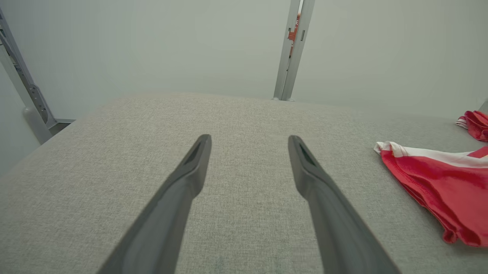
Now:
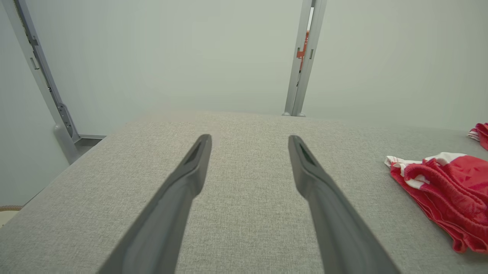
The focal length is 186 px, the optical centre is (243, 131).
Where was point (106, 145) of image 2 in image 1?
[74, 128]
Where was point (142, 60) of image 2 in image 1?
[120, 38]
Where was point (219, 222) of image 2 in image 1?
[193, 213]
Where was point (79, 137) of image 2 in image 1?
[55, 122]
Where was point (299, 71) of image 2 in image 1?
[289, 56]
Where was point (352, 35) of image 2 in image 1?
[346, 16]
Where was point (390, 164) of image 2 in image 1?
[380, 151]
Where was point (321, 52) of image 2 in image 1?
[313, 34]
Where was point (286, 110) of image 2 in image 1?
[275, 95]
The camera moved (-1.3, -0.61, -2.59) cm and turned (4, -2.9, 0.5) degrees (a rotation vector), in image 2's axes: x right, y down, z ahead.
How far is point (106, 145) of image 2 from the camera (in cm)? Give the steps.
Same point in image 1: (74, 128)
Lens distortion: too large to triangulate
Depth: about 34.8 cm
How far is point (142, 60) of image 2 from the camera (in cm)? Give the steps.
Same point in image 1: (120, 38)
Lens distortion: small
Corrected for the turn = (120, 38) rotated by (-4, 2.9, -0.5) degrees = (136, 57)
Disparity in x = 136 - 142 = -6 px, too small to triangulate
Depth: about 70.3 cm
